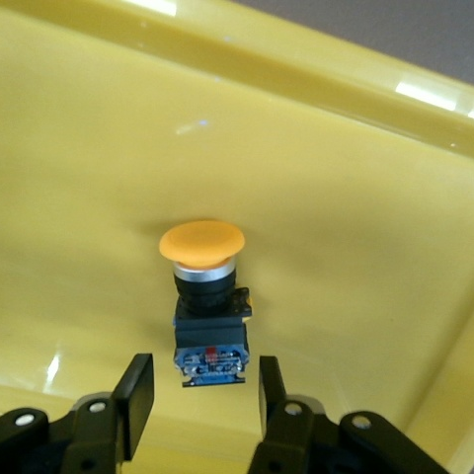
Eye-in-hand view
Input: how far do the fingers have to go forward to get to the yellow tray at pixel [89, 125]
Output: 2.5 cm
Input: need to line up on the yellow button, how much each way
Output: 0.3 cm left, then 5.6 cm up
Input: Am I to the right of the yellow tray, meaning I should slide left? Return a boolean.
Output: true
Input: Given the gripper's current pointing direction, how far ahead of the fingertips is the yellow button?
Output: 1.2 cm
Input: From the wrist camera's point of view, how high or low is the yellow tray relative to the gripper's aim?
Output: 11.0 cm up
